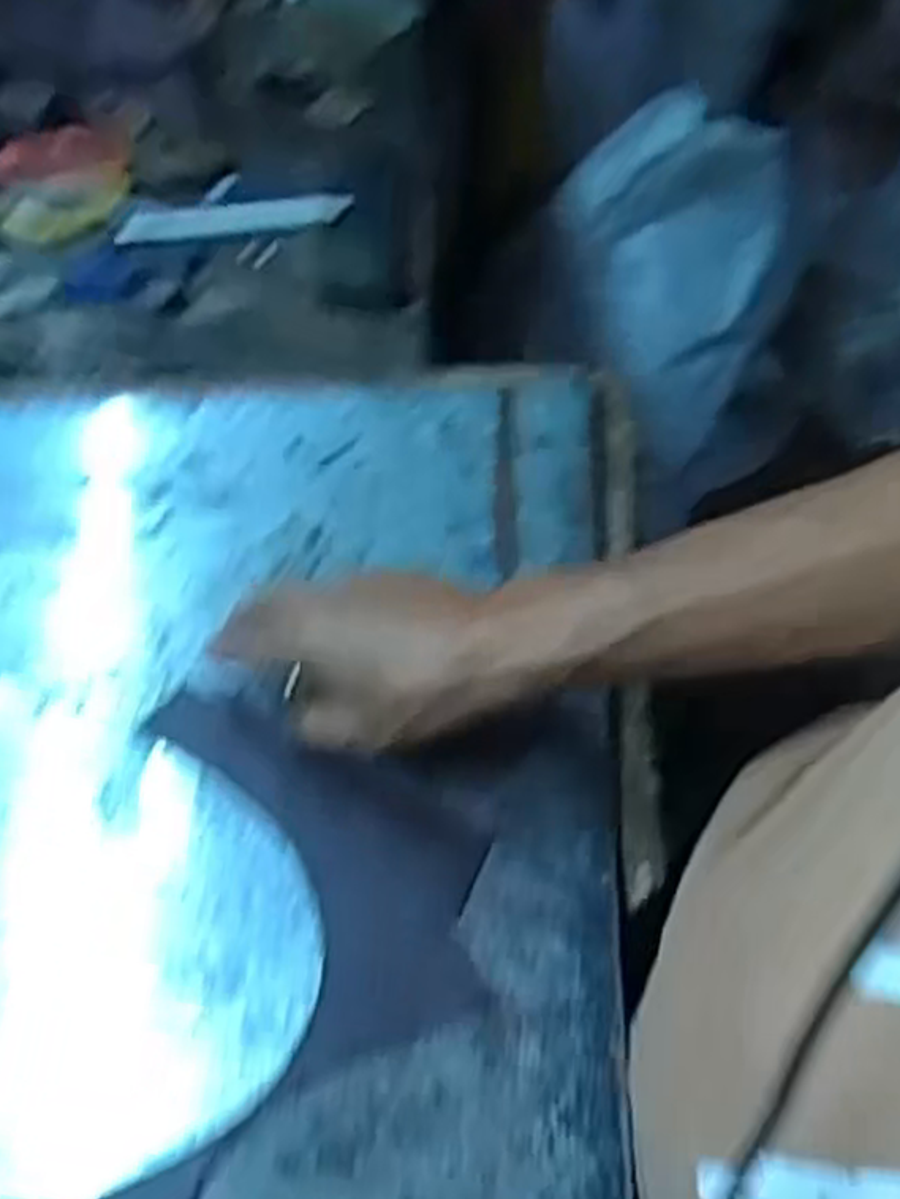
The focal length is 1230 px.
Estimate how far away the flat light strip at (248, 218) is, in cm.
79.8
